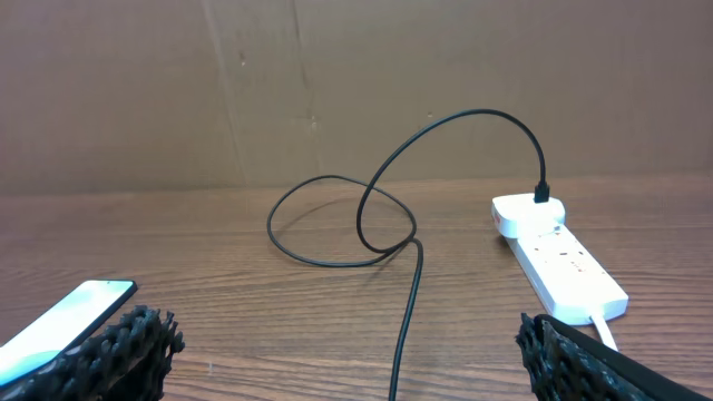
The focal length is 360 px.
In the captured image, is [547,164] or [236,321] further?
[547,164]

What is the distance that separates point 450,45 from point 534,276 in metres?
0.347

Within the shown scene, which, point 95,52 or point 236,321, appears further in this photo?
point 95,52

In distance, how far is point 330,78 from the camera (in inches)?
22.42

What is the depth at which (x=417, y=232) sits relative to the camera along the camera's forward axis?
0.477 metres

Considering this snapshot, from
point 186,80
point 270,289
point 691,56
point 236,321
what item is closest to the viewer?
point 236,321

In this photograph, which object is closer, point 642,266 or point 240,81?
point 642,266

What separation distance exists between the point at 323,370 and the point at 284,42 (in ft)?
1.537

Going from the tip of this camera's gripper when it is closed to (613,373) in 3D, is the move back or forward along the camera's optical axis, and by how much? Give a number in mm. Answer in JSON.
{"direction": "back", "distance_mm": 29}

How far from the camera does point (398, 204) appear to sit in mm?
551

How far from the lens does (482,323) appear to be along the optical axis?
0.325 meters

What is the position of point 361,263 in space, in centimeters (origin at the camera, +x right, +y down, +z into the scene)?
(1.0, 7.6, 42.3)

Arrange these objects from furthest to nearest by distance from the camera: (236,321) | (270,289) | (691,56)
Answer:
(691,56) → (270,289) → (236,321)

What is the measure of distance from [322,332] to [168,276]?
0.744 feet

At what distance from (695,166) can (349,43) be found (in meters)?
0.560

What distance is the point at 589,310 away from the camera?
0.303 metres

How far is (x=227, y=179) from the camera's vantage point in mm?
681

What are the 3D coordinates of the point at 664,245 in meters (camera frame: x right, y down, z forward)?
(0.344, 0.052, 0.396)

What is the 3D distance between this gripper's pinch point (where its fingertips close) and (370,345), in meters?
0.240

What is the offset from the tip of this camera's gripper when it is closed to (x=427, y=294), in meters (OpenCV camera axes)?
(0.075, 0.062, 0.271)

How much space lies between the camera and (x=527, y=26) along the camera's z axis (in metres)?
0.500

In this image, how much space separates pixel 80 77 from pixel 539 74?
0.770 m

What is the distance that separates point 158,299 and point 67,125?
508 millimetres

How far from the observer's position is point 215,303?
15.25 inches

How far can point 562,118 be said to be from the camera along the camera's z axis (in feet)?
1.794

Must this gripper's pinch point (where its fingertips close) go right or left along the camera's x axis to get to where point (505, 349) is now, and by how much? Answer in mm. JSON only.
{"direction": "right", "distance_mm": 126}

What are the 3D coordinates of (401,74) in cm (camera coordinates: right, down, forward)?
(7.4, -19.0, 55.1)
